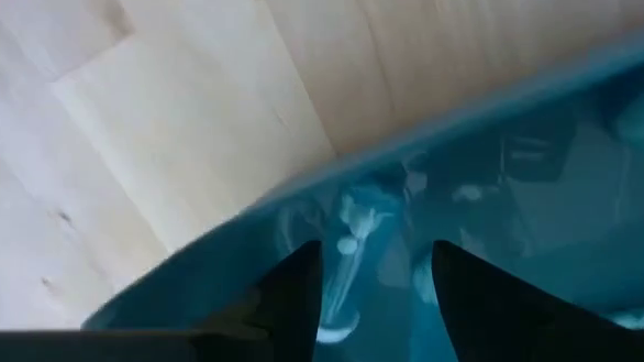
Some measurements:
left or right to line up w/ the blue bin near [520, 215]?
Right.
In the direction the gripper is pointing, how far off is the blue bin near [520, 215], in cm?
1.9 centimeters.
